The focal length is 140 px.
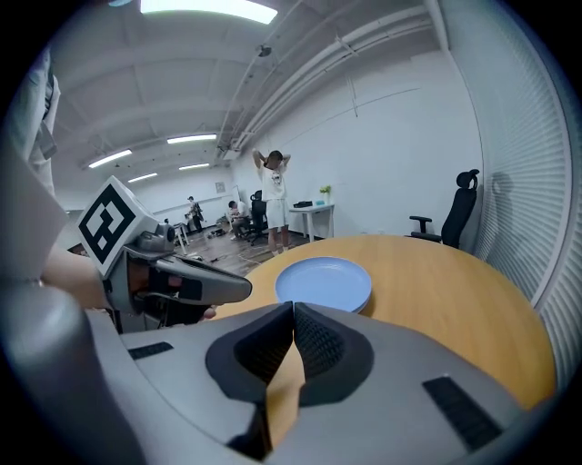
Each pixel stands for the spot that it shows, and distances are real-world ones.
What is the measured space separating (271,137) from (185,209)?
191.55 inches

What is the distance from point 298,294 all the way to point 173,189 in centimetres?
722.0

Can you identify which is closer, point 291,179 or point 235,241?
point 291,179

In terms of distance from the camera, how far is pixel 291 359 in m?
0.22

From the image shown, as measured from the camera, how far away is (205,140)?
4068mm

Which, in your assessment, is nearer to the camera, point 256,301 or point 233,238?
point 256,301

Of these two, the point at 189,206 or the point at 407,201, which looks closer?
the point at 407,201

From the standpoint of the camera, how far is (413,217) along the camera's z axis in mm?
1259

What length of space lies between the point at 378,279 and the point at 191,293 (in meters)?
0.47

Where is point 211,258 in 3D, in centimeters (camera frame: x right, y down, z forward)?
(-176.9, 52.2, 274.4)

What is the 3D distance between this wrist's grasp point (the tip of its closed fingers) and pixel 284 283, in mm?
311

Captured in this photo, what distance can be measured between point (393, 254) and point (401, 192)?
145.8cm

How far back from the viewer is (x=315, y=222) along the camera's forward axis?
2.80 m

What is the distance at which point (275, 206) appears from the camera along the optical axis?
196.6cm

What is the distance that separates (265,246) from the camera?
305.1cm

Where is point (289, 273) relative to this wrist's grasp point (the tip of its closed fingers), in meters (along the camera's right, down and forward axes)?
(-0.002, 0.075, 0.331)

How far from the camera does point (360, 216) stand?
6.586 feet

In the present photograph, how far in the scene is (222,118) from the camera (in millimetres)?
3124

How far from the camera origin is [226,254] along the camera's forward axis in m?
2.85

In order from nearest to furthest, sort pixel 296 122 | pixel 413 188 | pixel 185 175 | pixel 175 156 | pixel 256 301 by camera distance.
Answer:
pixel 256 301, pixel 413 188, pixel 296 122, pixel 175 156, pixel 185 175

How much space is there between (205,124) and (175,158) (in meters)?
2.48

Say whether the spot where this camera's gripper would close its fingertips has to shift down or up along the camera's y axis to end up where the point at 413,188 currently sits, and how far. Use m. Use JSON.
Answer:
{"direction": "up", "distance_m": 0.608}

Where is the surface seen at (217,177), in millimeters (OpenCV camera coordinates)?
(-3596, -2756, 5907)

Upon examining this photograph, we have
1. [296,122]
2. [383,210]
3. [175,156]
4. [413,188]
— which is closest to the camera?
[413,188]

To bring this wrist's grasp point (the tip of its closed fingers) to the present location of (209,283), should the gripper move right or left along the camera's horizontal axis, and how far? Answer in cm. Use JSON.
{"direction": "left", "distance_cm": 7.4}

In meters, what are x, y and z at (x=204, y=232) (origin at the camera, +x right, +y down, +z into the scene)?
(-3.865, -0.111, 5.450)

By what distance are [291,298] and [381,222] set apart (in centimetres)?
192.2
